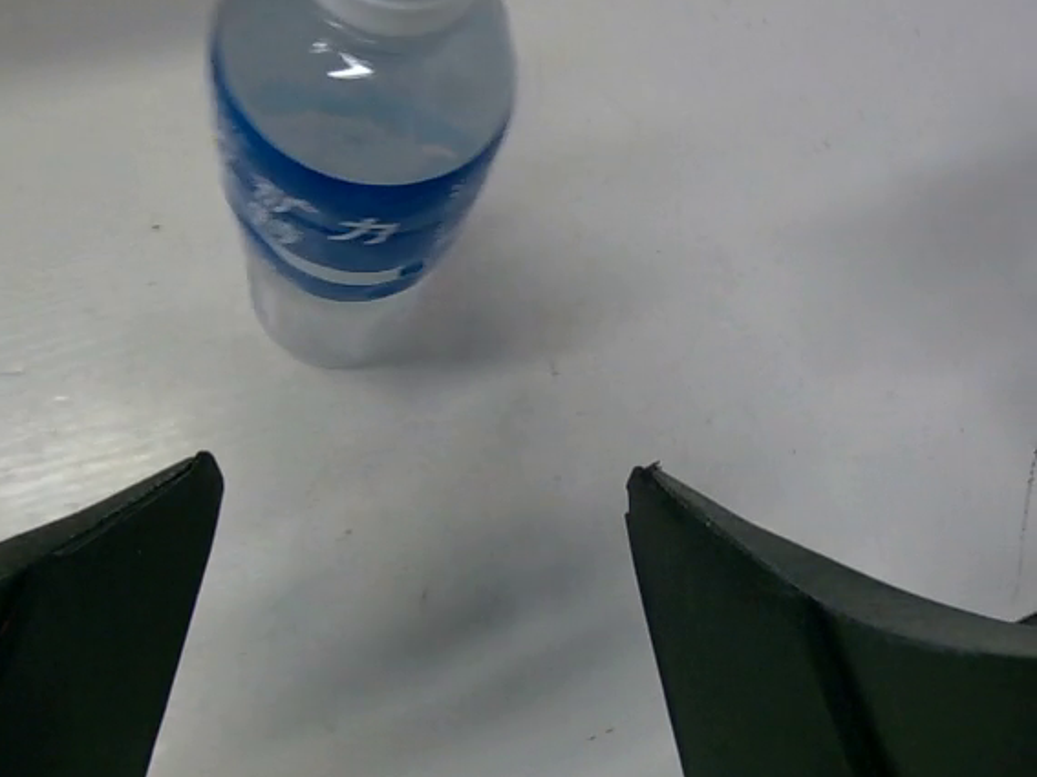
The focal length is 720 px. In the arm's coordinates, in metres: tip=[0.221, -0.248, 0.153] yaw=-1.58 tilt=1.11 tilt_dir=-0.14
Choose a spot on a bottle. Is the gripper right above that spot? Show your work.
Bottle: pixel (363, 154)
Where the gripper would land: (348, 510)
Error right in the image ≈ -0.018 m, ignoring height (the point only appears right of the landing spot because of the viewpoint)
Error up in the image ≈ 0.056 m
Image right, in the arm's axes = (cos(yaw), sin(yaw)) = (cos(-1.58), sin(-1.58)) = (-0.009, -1.000)
Image up, in the arm's axes = (-sin(yaw), cos(yaw)) = (1.000, -0.009)
Move = error right * image right + error up * image up = -0.018 * (-0.009, -1.000) + 0.056 * (1.000, -0.009) = (0.056, 0.017) m
New position = tip + move = (0.221, -0.248) + (0.056, 0.017) = (0.277, -0.231) m
Distance to move = sqrt(0.056^2 + 0.017^2) = 0.059 m
Lined up (within 0.02 m)? 0.059 >= 0.02, so no
